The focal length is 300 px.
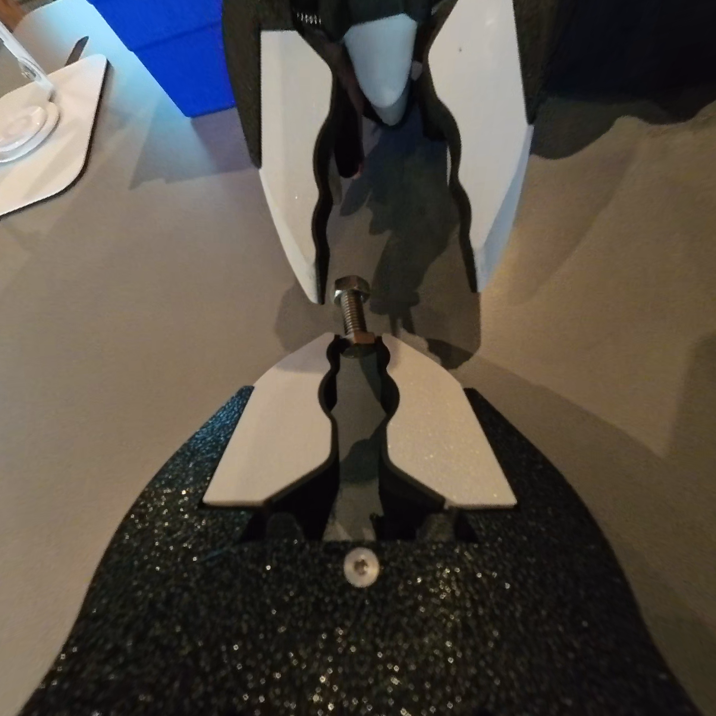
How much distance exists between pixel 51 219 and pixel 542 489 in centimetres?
39.6

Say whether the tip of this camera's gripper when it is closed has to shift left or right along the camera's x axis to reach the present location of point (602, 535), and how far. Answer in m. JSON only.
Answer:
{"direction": "right", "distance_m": 0.047}

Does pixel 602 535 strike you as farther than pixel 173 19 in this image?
No

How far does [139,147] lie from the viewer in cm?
27.2

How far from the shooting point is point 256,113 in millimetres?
108

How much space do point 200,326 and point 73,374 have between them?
9.3 cm

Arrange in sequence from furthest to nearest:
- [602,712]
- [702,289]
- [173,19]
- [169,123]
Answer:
[169,123] → [173,19] → [702,289] → [602,712]

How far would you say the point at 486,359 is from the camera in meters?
0.14

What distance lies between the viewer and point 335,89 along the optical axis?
0.10 meters

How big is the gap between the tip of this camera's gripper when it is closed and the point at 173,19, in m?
0.26

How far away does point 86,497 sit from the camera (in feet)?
0.54

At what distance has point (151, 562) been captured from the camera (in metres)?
0.05

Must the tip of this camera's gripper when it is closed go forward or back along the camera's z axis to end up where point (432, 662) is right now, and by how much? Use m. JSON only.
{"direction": "back", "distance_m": 0.104}

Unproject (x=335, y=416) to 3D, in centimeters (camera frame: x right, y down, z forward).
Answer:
(-1.1, 2.9, 15.0)

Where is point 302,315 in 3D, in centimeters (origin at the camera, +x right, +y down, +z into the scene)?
(-3.2, -2.5, 17.4)

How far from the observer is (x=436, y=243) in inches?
6.73

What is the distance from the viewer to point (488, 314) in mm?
150

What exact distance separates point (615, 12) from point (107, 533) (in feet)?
1.18

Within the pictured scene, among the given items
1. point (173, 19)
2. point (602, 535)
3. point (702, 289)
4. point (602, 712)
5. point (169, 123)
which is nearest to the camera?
point (602, 712)

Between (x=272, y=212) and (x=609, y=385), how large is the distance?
0.16 m

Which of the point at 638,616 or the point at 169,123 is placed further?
the point at 169,123

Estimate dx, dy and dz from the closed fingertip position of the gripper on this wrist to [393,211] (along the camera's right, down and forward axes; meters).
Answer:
(0.022, -0.081, 0.041)

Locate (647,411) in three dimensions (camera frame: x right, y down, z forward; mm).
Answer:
(118, 22, 122)

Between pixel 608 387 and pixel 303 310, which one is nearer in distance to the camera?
pixel 608 387

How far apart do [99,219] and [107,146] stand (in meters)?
0.10

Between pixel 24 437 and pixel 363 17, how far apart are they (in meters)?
0.28

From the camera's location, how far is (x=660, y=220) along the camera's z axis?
14.7 cm
